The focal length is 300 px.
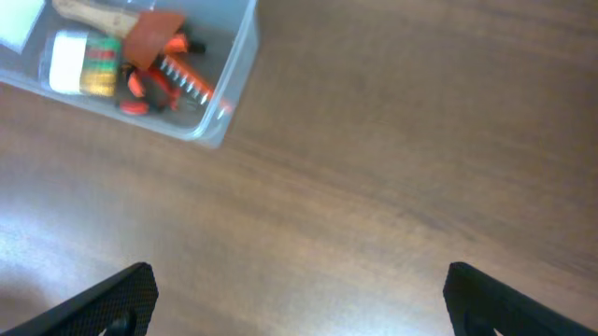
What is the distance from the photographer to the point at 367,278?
1.211ft

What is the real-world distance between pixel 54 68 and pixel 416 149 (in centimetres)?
47.4

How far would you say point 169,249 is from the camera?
0.38 m

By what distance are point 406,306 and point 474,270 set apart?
0.32m

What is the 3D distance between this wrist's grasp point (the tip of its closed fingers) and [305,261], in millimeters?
291

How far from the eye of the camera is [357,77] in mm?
414

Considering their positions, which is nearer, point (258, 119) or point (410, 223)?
point (410, 223)

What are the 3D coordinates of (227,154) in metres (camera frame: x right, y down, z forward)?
(-0.090, -0.017, 0.398)

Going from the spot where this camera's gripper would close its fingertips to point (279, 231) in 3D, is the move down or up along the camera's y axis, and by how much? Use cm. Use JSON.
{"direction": "down", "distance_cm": 4.5}

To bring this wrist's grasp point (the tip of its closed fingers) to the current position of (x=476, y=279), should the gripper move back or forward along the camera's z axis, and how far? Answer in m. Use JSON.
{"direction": "back", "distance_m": 0.017}

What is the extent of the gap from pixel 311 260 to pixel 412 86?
268 millimetres

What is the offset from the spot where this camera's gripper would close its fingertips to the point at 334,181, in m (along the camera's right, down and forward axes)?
(0.050, -0.016, 0.295)

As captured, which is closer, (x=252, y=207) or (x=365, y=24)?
(x=252, y=207)

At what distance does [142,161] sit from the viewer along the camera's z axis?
1.309 feet

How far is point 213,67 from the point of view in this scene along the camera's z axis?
16.50 inches

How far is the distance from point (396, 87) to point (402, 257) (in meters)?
0.22

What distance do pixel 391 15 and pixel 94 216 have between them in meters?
0.49

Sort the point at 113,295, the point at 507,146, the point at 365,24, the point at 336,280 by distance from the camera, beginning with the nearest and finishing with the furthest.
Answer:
1. the point at 113,295
2. the point at 336,280
3. the point at 507,146
4. the point at 365,24

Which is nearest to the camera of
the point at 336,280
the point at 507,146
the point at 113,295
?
the point at 113,295

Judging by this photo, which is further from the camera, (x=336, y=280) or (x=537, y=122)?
(x=537, y=122)

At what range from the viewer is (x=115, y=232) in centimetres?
38.4

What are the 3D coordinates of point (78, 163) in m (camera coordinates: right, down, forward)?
(-0.291, -0.004, 0.400)

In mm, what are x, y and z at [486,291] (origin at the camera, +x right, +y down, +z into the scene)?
(46, 30, 73)

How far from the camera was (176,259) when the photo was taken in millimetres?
377

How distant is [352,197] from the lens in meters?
0.39

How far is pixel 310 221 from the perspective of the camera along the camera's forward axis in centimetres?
38.2

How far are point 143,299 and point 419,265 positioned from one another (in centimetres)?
35.3
